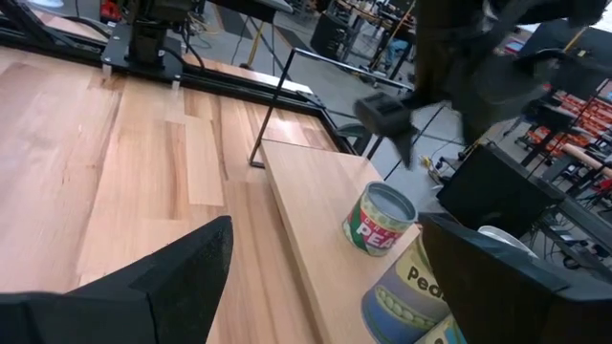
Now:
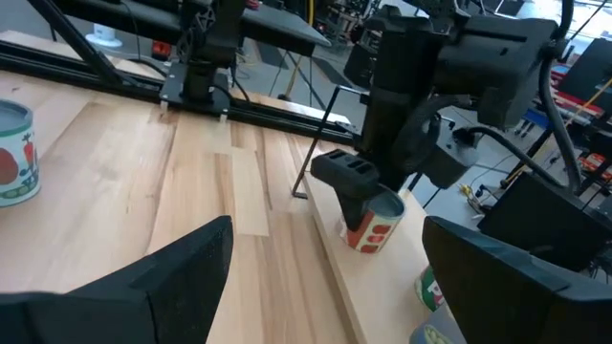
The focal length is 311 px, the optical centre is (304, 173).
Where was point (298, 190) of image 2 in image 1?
[255, 159]
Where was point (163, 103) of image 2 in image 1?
[106, 67]
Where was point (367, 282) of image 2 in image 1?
[322, 247]
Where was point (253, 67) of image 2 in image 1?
[215, 36]
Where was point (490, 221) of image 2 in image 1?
[447, 191]
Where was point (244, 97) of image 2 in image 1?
[198, 64]
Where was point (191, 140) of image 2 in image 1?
[139, 108]
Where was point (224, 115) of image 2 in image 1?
[176, 81]
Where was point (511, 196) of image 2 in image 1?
[467, 167]
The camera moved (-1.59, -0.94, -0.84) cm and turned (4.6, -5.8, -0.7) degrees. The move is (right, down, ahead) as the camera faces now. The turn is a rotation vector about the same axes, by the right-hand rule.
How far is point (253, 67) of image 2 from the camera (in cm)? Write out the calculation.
Match in image 1: (215, 36)
Lens distortion: small
Corrected for the turn = (215, 36) rotated by (-4.6, 5.8, 0.7) degrees = (252, 67)
Shift in x = 252 - 253 = -1 px, too small to triangulate
Depth ~ 342.0 cm
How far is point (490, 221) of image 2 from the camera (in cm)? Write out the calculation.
Match in image 1: (447, 191)
Lens distortion: small
Corrected for the turn = (447, 191) rotated by (-4.6, 5.8, 0.7) degrees = (488, 220)
Shift in x = 488 - 490 = -2 px, too small to triangulate
Depth ~ 225.6 cm
